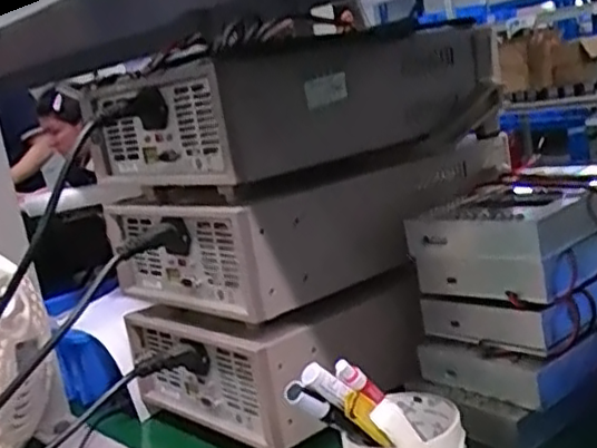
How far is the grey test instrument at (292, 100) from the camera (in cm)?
69.9
